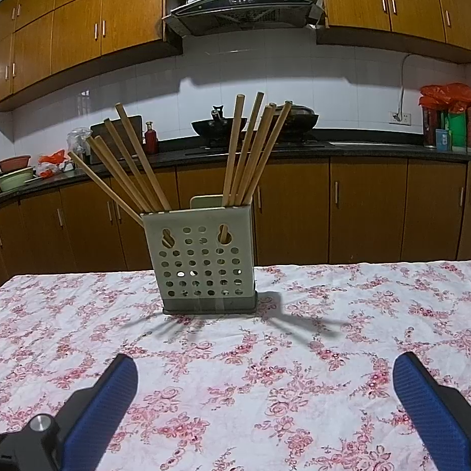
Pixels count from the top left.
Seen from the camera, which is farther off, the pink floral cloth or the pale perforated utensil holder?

The pale perforated utensil holder.

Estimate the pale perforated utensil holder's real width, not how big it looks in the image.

Approximately 13.0 cm.

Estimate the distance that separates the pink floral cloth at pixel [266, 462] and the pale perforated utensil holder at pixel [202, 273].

Approximately 24.3 cm.

